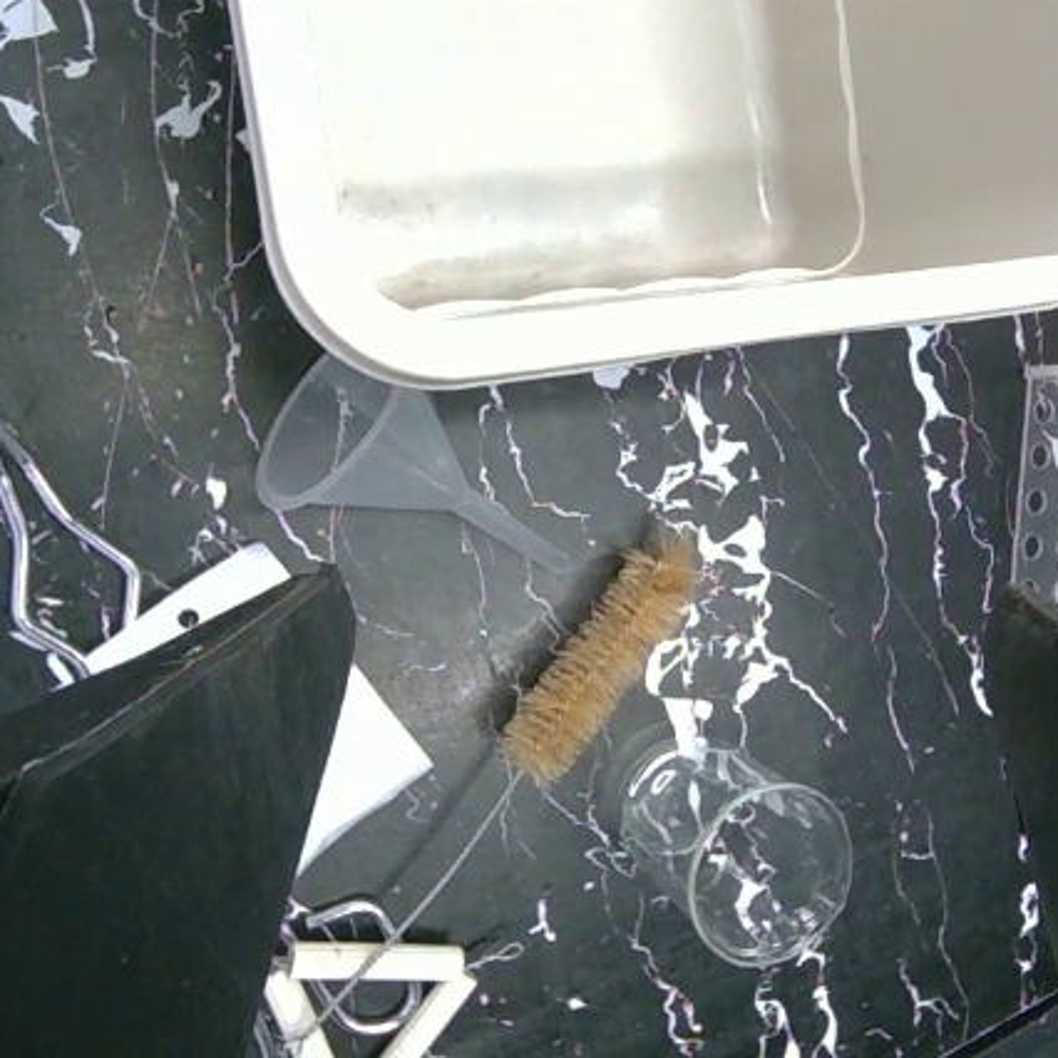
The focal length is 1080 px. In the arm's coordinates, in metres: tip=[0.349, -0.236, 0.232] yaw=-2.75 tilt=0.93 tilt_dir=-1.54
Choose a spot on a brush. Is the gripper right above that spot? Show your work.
Brush: at (639, 612)
Going straight down, the gripper lands at: (392, 512)
Error right in the picture ~ 0.083 m
Error up in the picture ~ -0.035 m
Picture right, in the arm's axes = (cos(yaw), sin(yaw)) = (cos(-2.75), sin(-2.75)) = (-0.924, -0.382)
Picture up, in the arm's axes = (-sin(yaw), cos(yaw)) = (0.382, -0.924)
Move = error right * picture right + error up * picture up = 0.083 * (-0.924, -0.382) + (-0.035) * (0.382, -0.924) = (-0.090, 0.001) m
Goal = tip + move = (0.349, -0.236) + (-0.090, 0.001) = (0.259, -0.235) m
Length of the move = sqrt((-0.090)**2 + 0.001**2) = 0.090 m
Lined up (within 0.02 m)? 0.090 >= 0.02, so no
